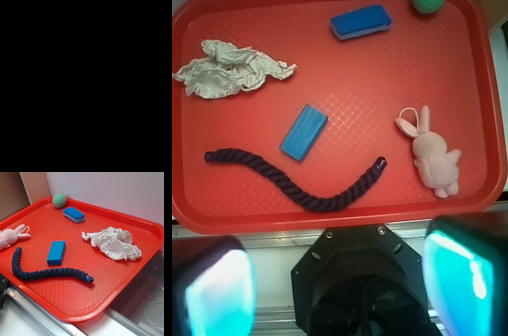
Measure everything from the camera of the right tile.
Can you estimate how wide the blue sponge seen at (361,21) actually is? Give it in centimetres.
roughly 3.2 cm
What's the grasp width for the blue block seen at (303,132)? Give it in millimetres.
roughly 29 mm
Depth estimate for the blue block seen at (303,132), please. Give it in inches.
roughly 10.8 in
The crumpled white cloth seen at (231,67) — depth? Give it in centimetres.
roughly 28.0 cm
